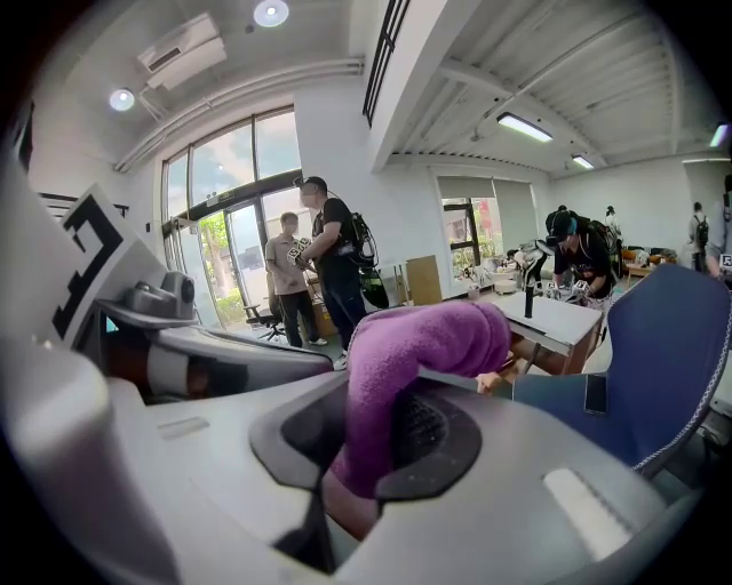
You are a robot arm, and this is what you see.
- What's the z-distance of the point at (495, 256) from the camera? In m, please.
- Around 3.44 m.
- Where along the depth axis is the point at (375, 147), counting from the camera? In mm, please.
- Around 2080 mm.
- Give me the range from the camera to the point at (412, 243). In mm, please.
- Around 2908 mm.
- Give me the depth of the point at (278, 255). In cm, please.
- Around 183 cm.
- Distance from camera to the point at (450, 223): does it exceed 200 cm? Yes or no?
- Yes.
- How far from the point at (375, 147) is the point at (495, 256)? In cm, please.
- Around 337 cm.
